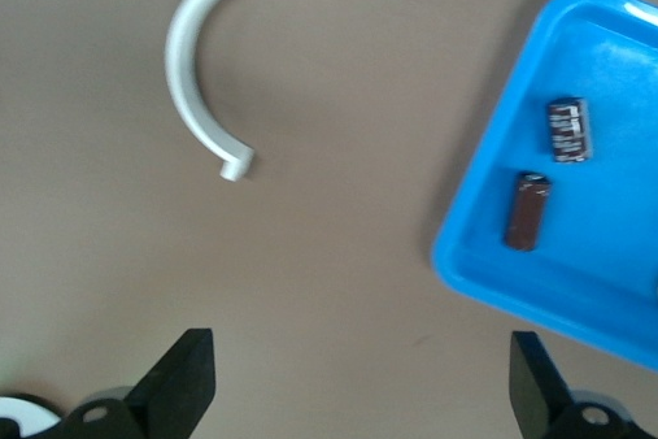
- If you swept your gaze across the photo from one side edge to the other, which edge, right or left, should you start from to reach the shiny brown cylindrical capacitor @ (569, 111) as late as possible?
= left
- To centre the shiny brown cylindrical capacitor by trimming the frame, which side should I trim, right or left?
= left
